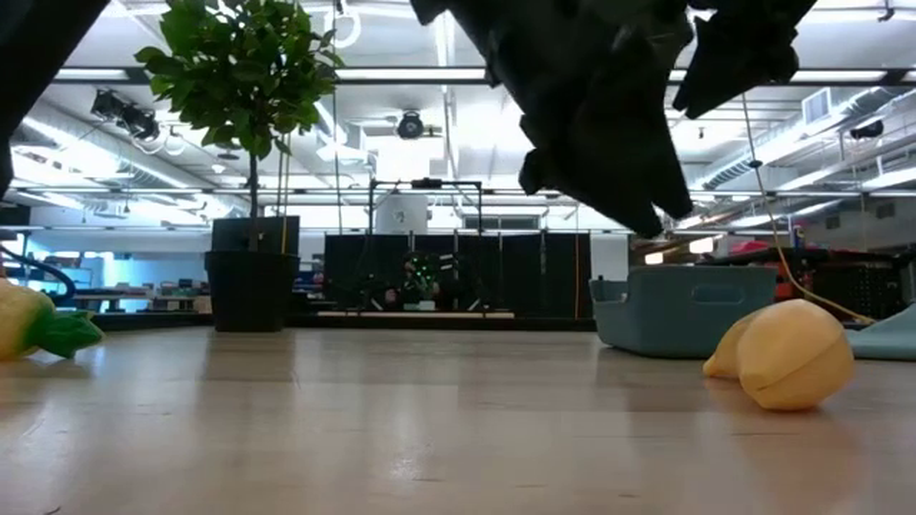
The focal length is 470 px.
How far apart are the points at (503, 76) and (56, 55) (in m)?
0.36
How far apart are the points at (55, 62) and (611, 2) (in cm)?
43.1
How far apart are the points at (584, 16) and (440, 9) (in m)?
0.16
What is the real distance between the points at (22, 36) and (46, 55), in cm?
2.0
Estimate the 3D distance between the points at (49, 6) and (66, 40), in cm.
2.8
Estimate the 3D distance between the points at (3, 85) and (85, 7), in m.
0.09
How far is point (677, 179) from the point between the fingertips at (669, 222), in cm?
3.0
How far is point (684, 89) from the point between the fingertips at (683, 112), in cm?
3.2
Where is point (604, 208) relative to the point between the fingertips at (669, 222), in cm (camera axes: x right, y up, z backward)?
-2.9, 1.1, -2.3
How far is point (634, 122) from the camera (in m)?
0.24
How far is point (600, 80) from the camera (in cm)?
22.4
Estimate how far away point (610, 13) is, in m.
0.18
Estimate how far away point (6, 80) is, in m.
0.36
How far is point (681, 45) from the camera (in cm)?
28.3
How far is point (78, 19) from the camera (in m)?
0.37
